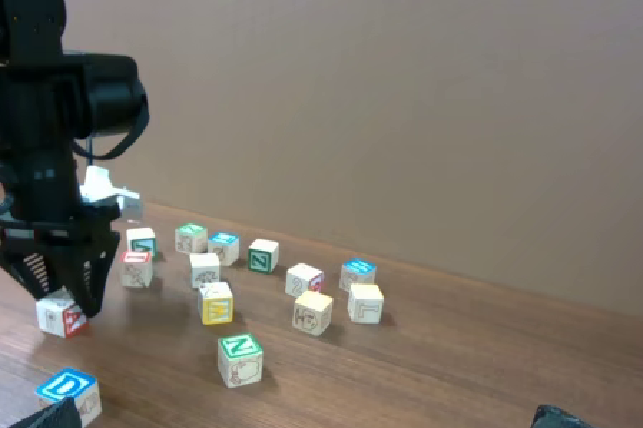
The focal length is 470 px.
Q1. Suppose the frame were flipped horizontally; would the pale cube located at x=215, y=294 then be rightward of the pale block located at x=314, y=305?
[a] yes
[b] no
A1. a

Q2. Looking at a see-through print of this image from the printed side, is the pale block located at x=314, y=305 to the right or left of the pale cube located at x=215, y=294?
[a] right
[b] left
A2. a

Q3. Treating the image as a 2D array with row 0 at the bottom, is the pale block located at x=314, y=305 in a lower-numbered row than the aeroplane cube located at x=72, y=384?
[a] yes
[b] no
A3. b

Q4. If the camera swivels sideways, in which direction, right or left, does the aeroplane cube located at x=72, y=384 get centred before it is lost?
[a] left
[b] right
A4. a

Q5. Sliding a ruler held flat across the picture from its bottom edge upward, which of the aeroplane cube located at x=72, y=384 or the pale block located at x=314, y=305 does the ruler reach first?
[a] the pale block
[b] the aeroplane cube
A5. b

